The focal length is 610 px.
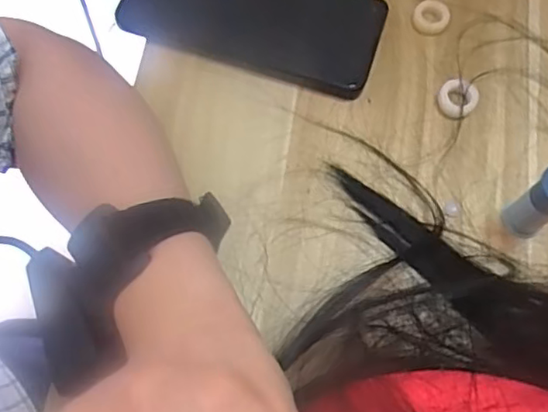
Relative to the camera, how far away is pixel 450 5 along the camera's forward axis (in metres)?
0.400

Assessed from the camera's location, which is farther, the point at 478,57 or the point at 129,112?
the point at 478,57

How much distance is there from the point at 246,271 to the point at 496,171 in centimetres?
15.7

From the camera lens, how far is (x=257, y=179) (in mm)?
349

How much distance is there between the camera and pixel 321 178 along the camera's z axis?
1.152 ft

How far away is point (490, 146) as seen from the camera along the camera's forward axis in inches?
14.27

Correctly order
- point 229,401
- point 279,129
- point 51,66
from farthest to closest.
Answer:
point 279,129, point 51,66, point 229,401

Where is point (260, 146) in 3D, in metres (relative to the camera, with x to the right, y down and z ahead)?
(-0.008, -0.035, 0.359)

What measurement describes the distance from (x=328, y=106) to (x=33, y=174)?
173 mm

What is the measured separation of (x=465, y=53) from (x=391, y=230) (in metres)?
0.128

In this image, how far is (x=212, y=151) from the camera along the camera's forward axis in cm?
35.3

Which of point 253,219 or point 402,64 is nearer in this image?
point 253,219

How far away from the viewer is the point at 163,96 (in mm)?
361

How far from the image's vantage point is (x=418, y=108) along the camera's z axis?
0.373 meters

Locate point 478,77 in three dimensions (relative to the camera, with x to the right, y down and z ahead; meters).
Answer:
(0.125, -0.078, 0.377)

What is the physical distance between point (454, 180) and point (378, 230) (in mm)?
54

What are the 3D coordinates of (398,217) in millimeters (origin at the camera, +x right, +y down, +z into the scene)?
(70, 7, 343)

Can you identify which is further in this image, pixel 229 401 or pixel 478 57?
pixel 478 57

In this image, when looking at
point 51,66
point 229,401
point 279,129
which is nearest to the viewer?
point 229,401

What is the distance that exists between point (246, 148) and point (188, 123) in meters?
0.037

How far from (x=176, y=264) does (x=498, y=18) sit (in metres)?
0.280

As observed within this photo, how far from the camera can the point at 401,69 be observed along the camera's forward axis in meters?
0.384

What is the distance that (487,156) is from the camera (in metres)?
0.359
